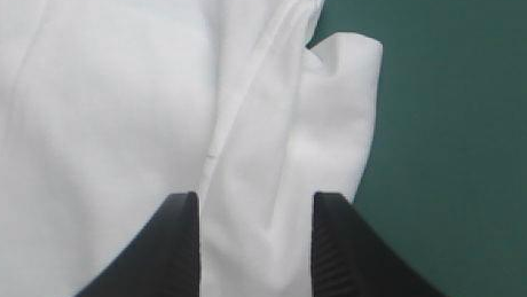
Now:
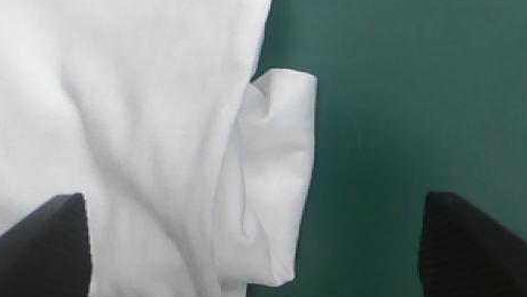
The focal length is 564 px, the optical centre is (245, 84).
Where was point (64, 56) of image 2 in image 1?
[113, 9]
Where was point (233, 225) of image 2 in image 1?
[285, 185]
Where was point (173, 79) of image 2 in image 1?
[227, 36]
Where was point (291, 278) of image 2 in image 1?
hidden
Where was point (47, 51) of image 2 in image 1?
[95, 3]
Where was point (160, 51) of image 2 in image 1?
[215, 8]
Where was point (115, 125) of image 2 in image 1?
[161, 79]
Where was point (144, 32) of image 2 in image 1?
out of view
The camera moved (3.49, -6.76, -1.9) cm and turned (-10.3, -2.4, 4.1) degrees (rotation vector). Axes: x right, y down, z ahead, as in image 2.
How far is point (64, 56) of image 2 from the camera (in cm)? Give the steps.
Match in image 1: (113, 9)
Lens distortion: small
Corrected for the turn = (113, 9) rotated by (10.3, 2.4, -4.1) degrees = (124, -87)
Shift in y = -87 − 56 = -143 px
Pixels from centre = -87 − 84 = -171 px
Depth = (focal length × move down − pixels from centre × move ahead) ÷ shift = (564 × (-6.76) − (-171) × (-1.9)) ÷ (-143) = (-3812.64 − 324.9) ÷ (-143) = -4137.54 ÷ (-143) = 28.9 cm
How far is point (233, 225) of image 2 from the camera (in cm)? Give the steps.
Match in image 1: (285, 185)
Lens distortion: small
Corrected for the turn = (285, 185) rotated by (10.3, 2.4, -4.1) degrees = (312, 79)
Shift in y = 79 − 225 = -146 px
Pixels from centre = 79 − 84 = -5 px
Depth = (focal length × move down − pixels from centre × move ahead) ÷ shift = (564 × (-6.76) − (-5) × (-1.9)) ÷ (-146) = (-3812.64 − 9.5) ÷ (-146) = -3822.14 ÷ (-146) = 26.2 cm
